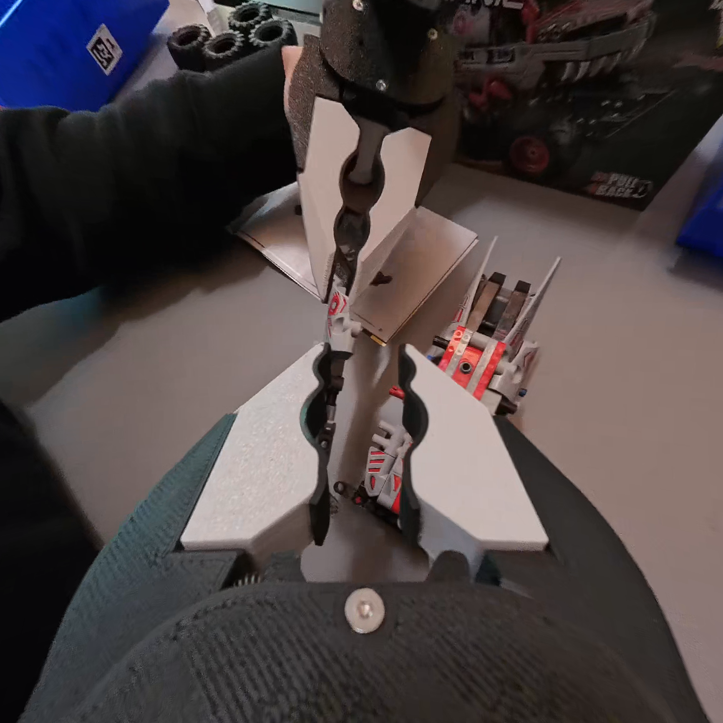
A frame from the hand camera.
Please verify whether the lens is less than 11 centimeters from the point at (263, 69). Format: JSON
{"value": false}
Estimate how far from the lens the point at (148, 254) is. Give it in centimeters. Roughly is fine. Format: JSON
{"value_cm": 31}
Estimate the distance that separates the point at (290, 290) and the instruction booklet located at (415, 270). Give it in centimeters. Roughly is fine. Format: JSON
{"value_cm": 11}
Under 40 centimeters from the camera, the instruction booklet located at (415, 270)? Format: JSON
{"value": true}
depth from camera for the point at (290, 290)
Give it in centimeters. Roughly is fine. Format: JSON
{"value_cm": 30}
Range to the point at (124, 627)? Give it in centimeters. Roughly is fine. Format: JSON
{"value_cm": 5}
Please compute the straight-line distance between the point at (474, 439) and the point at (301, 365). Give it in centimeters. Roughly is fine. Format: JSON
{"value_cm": 6}
